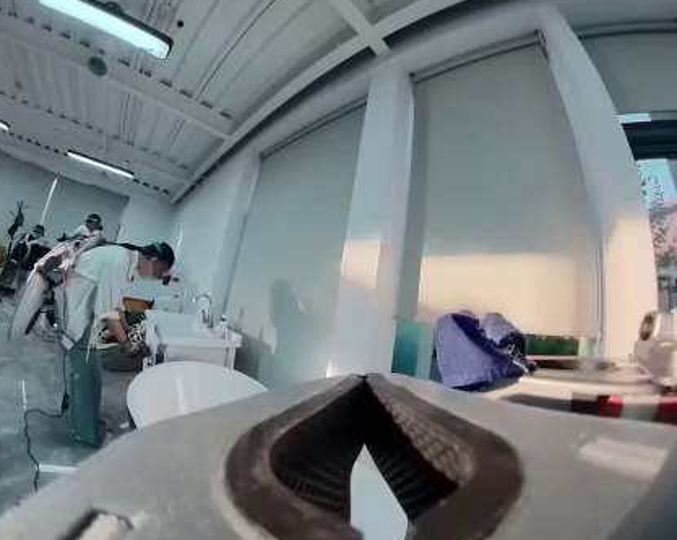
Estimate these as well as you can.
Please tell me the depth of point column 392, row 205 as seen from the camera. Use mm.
Approx. 1075 millimeters
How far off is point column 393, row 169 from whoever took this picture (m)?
Approx. 1.098 meters
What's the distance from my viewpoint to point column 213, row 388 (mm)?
Approx. 1190 millimeters
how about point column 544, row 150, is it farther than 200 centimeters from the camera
No
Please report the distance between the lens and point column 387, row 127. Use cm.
Approx. 115.3 centimeters
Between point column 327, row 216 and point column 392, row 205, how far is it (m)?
Approx. 0.628 meters
